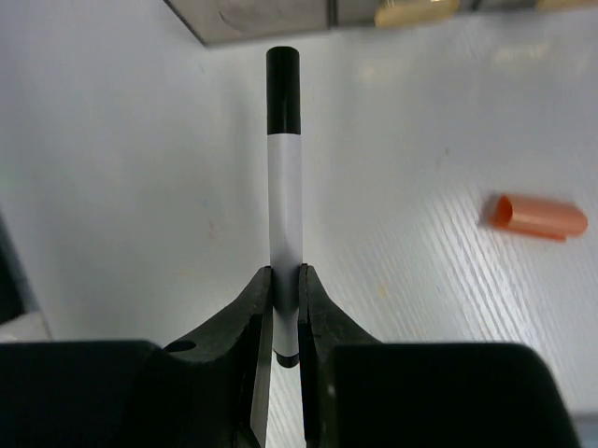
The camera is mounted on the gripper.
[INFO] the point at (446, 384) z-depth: 3.1 centimeters
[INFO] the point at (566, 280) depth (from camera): 20.8 centimeters
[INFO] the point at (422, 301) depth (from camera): 21.7 centimeters
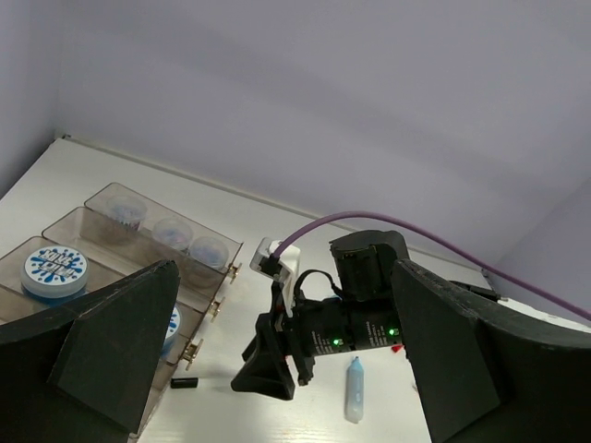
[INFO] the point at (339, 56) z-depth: 67.6 centimeters
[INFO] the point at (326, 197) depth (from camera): 87.8 centimeters
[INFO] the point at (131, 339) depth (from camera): 11.0 centimeters
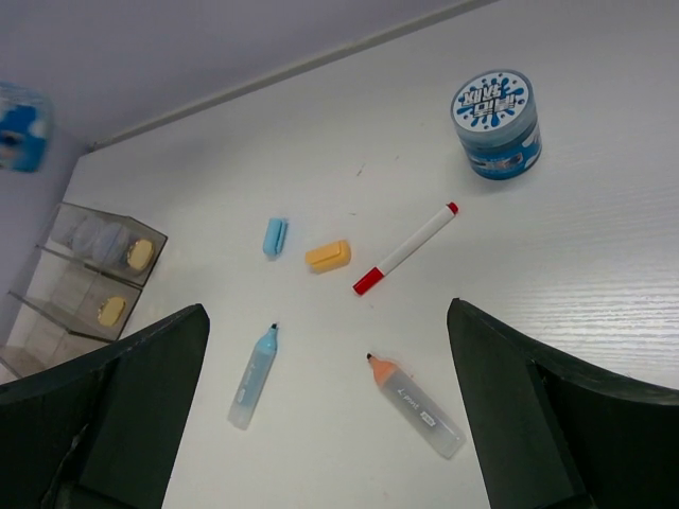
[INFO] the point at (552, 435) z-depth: 7.5 centimeters
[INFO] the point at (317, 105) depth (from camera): 54.3 centimeters
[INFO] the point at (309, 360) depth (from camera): 40.1 centimeters
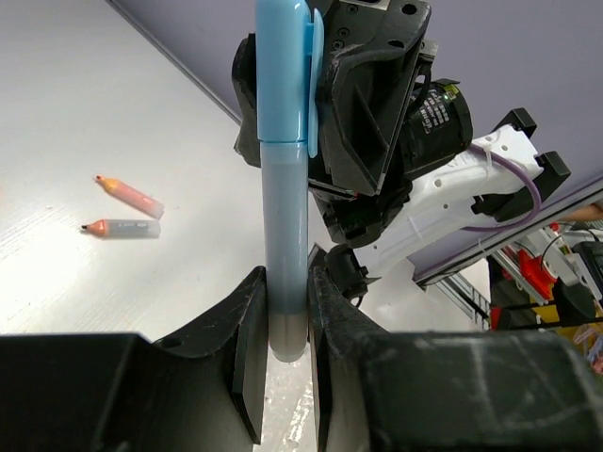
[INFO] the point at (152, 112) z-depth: 67.2 centimeters
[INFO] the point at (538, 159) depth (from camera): 38.5 centimeters
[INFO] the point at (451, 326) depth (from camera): 95.2 centimeters
